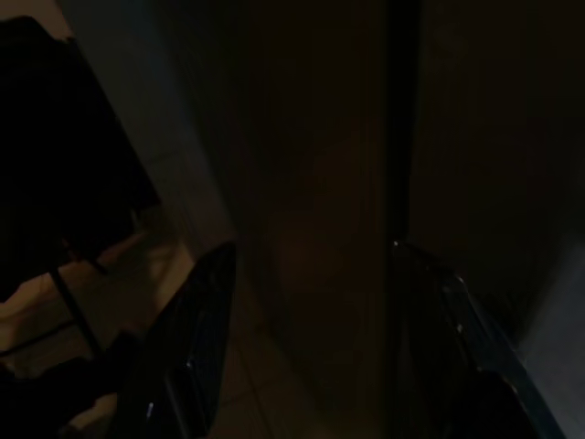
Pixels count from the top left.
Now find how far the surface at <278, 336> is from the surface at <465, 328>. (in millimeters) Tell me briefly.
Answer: Just about 790 millimetres.
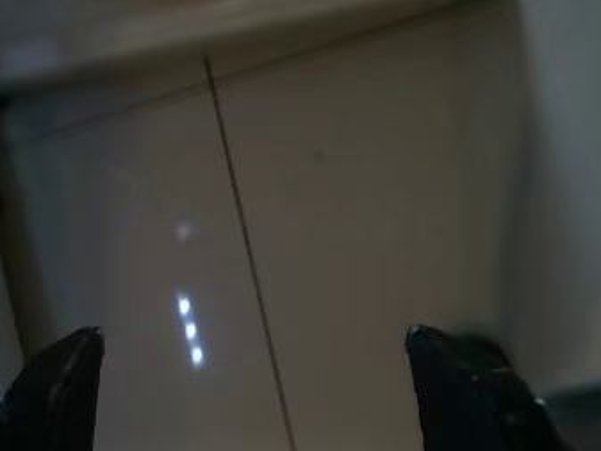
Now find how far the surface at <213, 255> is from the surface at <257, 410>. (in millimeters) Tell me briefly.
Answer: Just about 153 millimetres.
